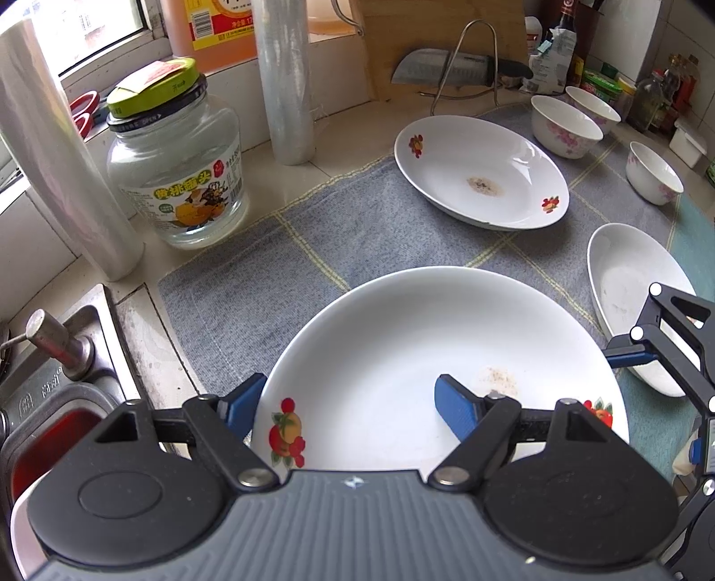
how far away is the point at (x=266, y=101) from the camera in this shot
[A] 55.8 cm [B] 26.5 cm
B
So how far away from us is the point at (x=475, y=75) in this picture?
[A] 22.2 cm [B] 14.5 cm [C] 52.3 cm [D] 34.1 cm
D
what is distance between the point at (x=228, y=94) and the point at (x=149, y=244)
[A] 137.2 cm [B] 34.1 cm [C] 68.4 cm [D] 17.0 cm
D
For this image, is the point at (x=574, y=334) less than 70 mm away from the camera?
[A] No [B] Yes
A
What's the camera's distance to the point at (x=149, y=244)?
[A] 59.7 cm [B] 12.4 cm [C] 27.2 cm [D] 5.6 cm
C
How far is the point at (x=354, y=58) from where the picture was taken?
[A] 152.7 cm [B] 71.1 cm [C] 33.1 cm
C
